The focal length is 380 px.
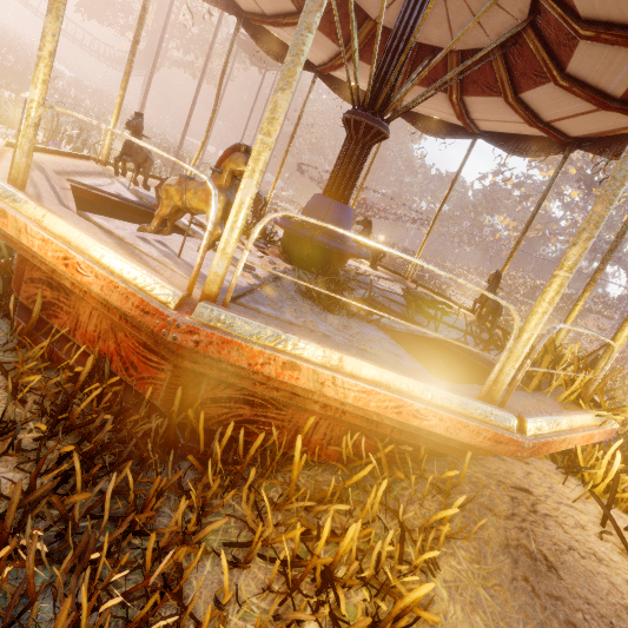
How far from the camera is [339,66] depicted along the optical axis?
23.1 feet

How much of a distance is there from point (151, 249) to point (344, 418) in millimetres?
1988

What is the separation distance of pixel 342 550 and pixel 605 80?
569 centimetres

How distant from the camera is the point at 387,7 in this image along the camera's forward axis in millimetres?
5618

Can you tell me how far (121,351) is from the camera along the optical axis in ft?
8.56

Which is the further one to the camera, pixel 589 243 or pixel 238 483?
pixel 238 483

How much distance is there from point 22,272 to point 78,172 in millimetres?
2409

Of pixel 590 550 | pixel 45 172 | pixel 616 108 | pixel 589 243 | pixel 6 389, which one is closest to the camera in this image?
pixel 589 243

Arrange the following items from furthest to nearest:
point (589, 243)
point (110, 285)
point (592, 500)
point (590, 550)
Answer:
point (592, 500), point (590, 550), point (589, 243), point (110, 285)

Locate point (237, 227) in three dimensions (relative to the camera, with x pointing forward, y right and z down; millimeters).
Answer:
(2009, -416, -469)

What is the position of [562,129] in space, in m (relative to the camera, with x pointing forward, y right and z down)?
(6.04, 4.01, -3.00)

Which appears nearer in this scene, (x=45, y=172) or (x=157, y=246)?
(x=157, y=246)

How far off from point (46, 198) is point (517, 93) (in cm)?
634

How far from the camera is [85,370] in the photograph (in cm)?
236

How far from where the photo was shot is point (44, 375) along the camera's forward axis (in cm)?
270

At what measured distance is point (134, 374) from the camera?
102 inches

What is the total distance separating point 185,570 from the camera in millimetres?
1808

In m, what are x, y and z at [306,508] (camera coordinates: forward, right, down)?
(2.29, -0.05, 1.15)

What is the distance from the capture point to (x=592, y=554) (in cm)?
233

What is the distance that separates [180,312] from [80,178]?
12.8 ft

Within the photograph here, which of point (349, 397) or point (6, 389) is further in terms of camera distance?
point (6, 389)

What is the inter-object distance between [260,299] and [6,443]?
1.77 metres

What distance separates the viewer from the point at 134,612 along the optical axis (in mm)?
1709
